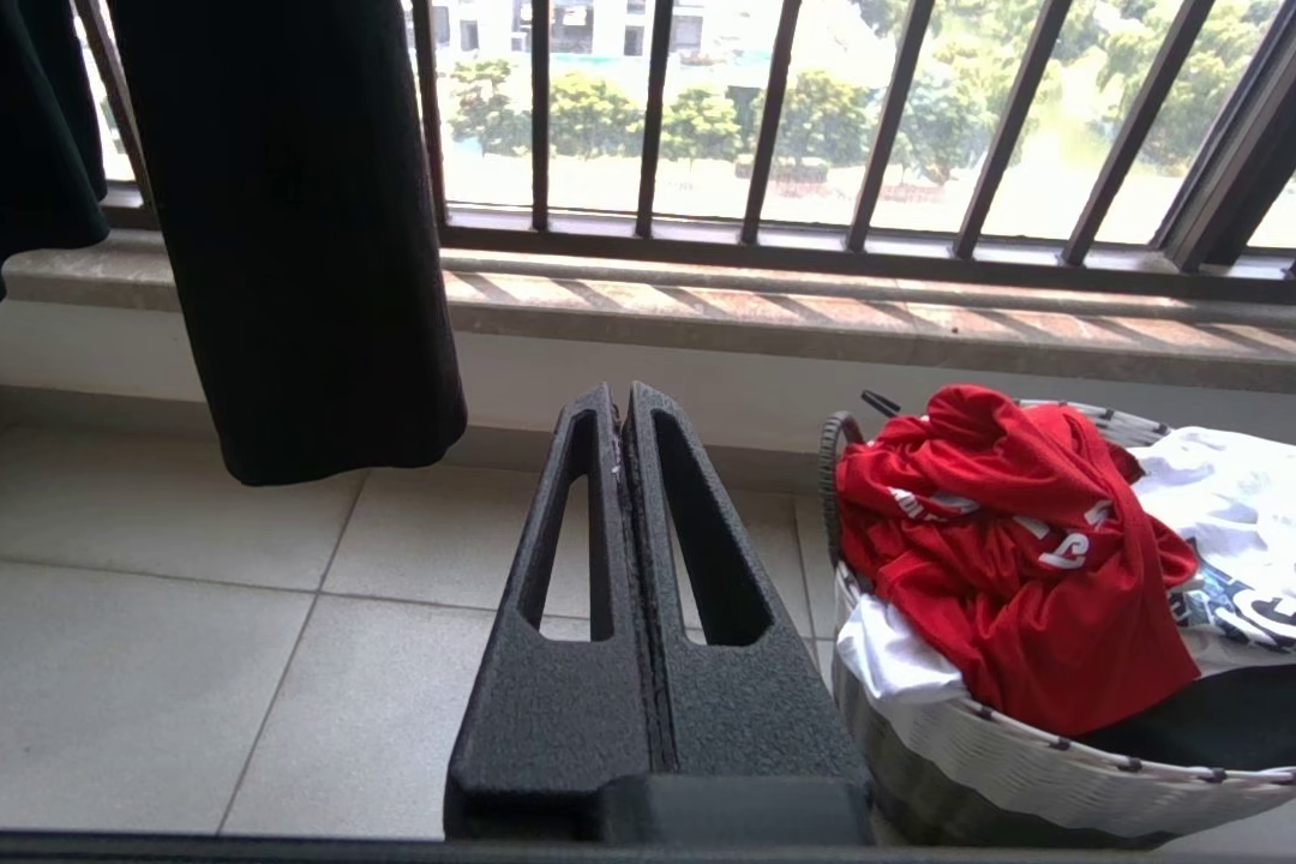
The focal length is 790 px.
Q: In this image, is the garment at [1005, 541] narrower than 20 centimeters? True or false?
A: true
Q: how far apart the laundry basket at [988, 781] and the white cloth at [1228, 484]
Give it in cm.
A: 29.8 centimeters
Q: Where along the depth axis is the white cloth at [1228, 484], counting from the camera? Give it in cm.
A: 58.6 centimeters
